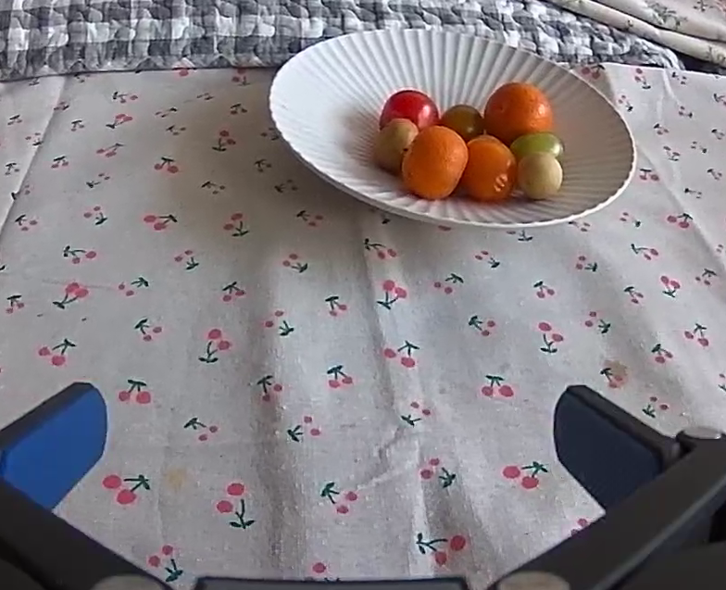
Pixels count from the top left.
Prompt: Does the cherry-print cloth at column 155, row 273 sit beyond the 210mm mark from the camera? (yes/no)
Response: yes

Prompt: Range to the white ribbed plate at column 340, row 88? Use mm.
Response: Maybe 420mm.

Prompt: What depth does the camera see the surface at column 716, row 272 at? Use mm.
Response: Around 364mm.

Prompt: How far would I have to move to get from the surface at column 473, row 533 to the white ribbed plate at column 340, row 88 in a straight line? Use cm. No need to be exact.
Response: It comes to 29cm.

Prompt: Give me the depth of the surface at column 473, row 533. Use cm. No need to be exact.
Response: Close to 24cm.

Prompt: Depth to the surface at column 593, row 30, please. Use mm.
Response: The surface at column 593, row 30 sits about 518mm away.

